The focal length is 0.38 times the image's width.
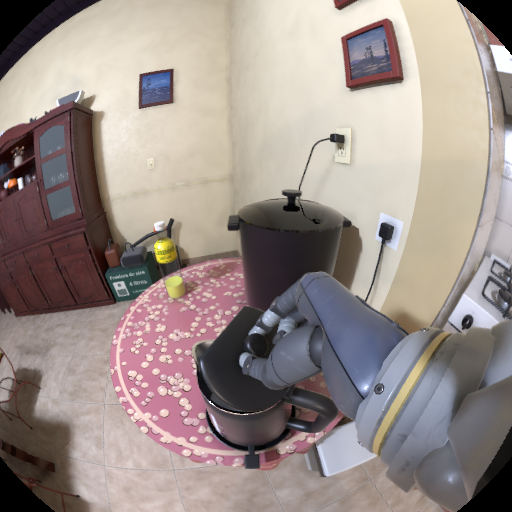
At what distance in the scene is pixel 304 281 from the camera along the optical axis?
0.131 metres

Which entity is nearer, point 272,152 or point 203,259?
point 272,152

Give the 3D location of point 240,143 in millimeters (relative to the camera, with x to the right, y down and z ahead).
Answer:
(-134, -971, 1499)

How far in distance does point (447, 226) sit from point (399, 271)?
0.182 meters

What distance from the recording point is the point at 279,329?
16.4 centimetres

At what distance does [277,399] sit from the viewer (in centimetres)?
16.5

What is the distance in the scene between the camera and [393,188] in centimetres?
38.5

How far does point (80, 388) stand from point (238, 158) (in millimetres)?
2284

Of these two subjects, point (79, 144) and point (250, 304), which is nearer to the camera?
point (250, 304)

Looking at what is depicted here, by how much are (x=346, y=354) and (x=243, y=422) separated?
19.6 cm

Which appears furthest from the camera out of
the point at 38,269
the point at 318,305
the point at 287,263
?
the point at 38,269

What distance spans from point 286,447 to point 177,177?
82.01 inches

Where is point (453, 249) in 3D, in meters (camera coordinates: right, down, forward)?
(0.408, -0.013, 0.258)

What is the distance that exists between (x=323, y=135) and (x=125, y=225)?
6.652 ft

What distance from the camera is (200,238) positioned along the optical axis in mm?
2141

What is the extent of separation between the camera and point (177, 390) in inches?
13.81

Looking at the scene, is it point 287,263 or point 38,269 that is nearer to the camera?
point 287,263

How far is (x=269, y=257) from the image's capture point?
434 mm

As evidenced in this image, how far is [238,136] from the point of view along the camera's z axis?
1.515m

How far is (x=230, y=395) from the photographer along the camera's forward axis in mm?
144

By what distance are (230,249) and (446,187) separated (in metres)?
2.198

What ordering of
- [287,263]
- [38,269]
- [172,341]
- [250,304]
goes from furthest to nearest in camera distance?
1. [38,269]
2. [250,304]
3. [172,341]
4. [287,263]

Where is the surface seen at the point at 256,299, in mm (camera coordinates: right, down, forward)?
(1, 119, 528)
